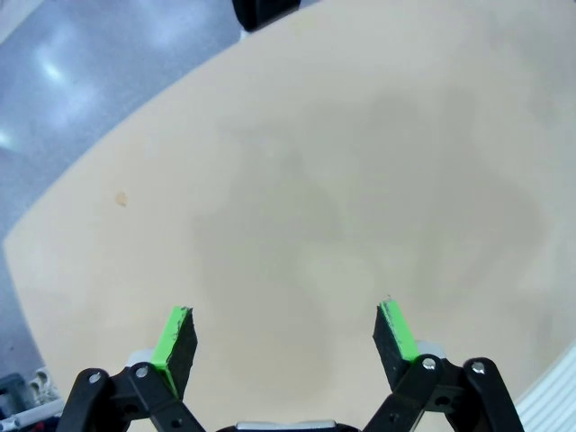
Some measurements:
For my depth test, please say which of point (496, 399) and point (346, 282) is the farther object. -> Point (346, 282).
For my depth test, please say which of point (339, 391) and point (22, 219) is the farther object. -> Point (22, 219).
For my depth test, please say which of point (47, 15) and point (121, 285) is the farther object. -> Point (47, 15).
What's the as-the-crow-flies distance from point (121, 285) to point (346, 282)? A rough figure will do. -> Around 27 centimetres.
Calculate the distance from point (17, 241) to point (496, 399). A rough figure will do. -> Around 58 centimetres.
